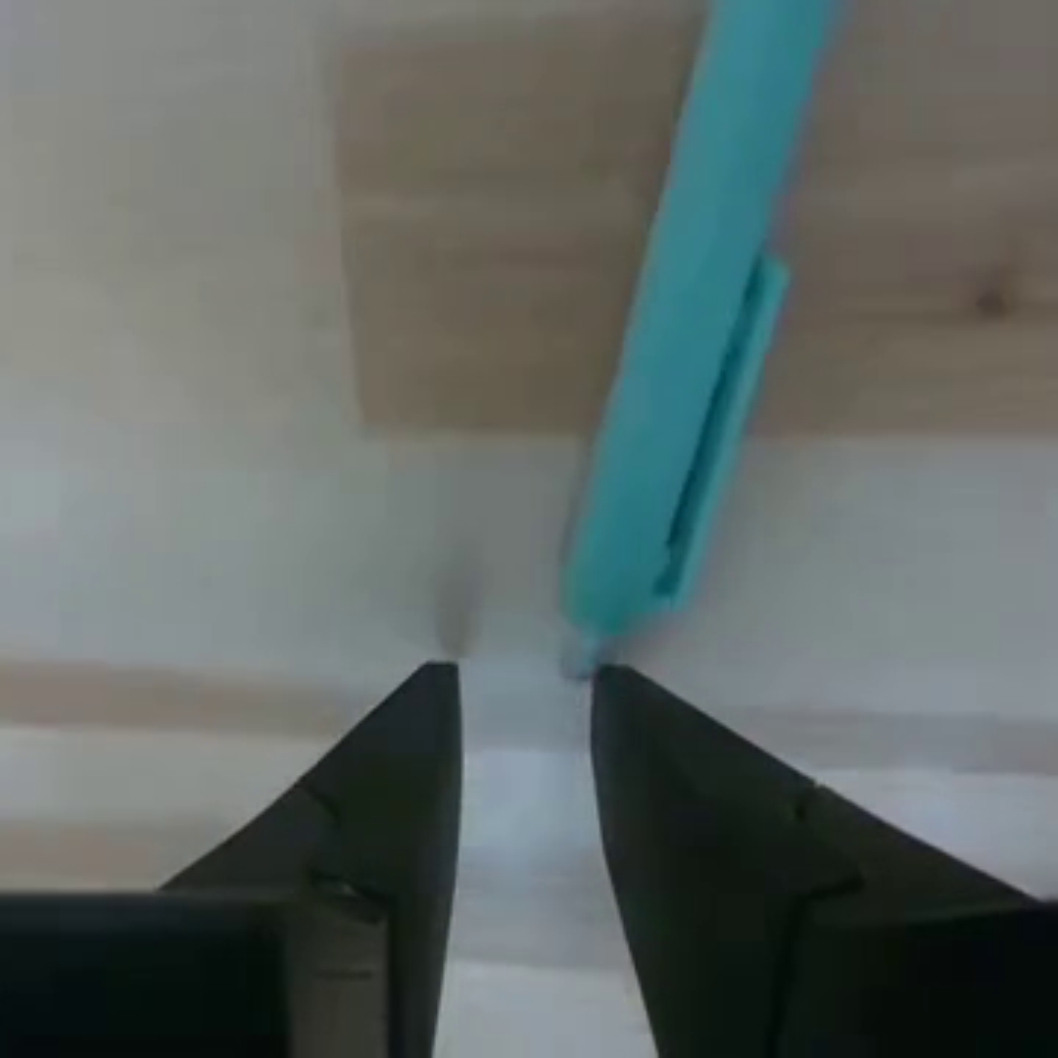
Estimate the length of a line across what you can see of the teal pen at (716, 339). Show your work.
True span ≈ 1.3 cm
Endpoints: (630, 317), (766, 353)
Span in pixels = √((766 − 630)² + (353 − 317)²) = 141 px
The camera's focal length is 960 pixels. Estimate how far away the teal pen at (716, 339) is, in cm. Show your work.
Distance from the camera = focal length × true span / span in pixels = 960 × 1.3 / 141 = 8.9 cm
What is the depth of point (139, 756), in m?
0.131
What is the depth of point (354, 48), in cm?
8.1
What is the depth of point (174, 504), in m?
0.108
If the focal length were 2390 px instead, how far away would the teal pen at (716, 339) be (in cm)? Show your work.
Distance from the camera = focal length × true span / span in pixels = 2390 × 1.3 / 141 = 22.0 cm
